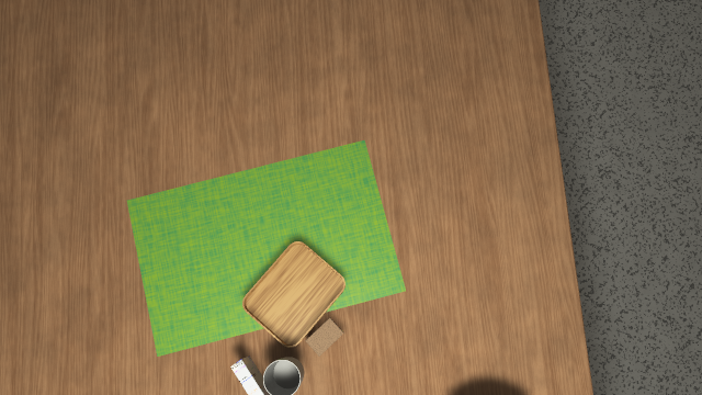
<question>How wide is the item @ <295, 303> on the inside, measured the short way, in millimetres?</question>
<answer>106 millimetres</answer>
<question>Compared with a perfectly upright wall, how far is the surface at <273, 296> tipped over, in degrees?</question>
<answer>90°</answer>
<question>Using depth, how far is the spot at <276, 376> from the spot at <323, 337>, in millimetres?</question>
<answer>94 millimetres</answer>
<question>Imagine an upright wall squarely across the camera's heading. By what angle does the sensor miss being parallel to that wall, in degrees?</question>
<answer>79°</answer>
